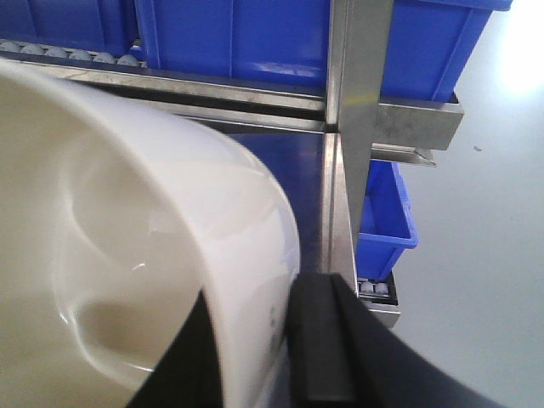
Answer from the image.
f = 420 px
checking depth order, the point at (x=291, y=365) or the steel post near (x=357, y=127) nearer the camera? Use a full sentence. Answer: Of the point at (x=291, y=365) and the steel post near (x=357, y=127), nearest the camera position is the point at (x=291, y=365).
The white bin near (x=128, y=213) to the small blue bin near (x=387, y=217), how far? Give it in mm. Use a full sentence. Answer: The small blue bin near (x=387, y=217) lies at a distance from the white bin near (x=128, y=213) of about 974 mm.
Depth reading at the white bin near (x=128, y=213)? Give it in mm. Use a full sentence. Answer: Along the camera's viewing axis, the white bin near (x=128, y=213) is 160 mm out.
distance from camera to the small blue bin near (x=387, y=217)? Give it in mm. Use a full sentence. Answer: Relative to the camera, the small blue bin near (x=387, y=217) sits at a depth of 1067 mm.
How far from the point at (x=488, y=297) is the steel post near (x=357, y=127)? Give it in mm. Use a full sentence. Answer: The real-world distance between the steel post near (x=357, y=127) and the point at (x=488, y=297) is approximately 911 mm.
